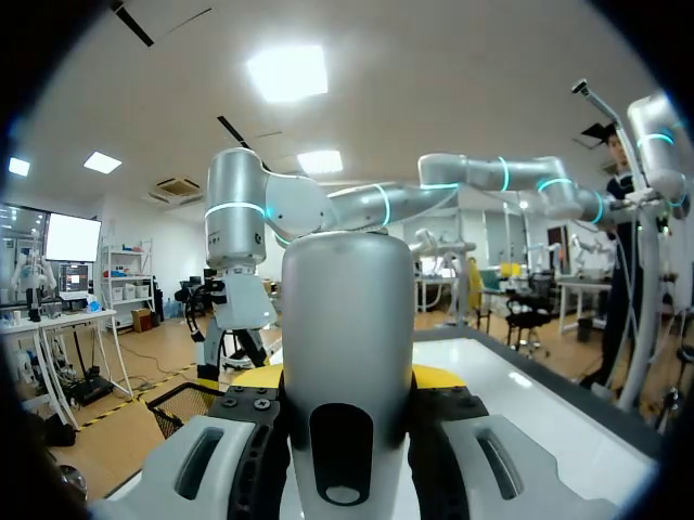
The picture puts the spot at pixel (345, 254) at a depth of 0.07 m.
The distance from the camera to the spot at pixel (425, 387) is 0.08 m.
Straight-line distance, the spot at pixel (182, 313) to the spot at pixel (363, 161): 5.10 m.
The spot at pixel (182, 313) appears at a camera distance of 4.28 m.
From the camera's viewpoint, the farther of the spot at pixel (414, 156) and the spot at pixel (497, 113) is the spot at pixel (414, 156).
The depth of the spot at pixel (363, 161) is 3.30 m.
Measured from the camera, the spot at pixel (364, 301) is 0.07 m away.
